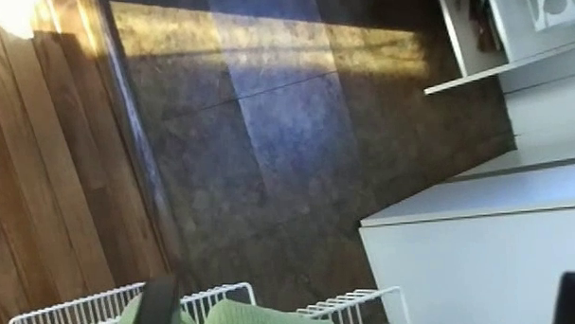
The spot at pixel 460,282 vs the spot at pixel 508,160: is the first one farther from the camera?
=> nope
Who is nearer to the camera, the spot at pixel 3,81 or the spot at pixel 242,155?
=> The spot at pixel 3,81, I think.
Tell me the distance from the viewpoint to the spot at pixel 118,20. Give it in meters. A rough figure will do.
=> Somewhere near 1.4 meters.
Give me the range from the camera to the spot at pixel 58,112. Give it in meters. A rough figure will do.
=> Maybe 1.3 meters.
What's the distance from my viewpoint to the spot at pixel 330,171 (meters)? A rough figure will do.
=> 1.6 meters, roughly.
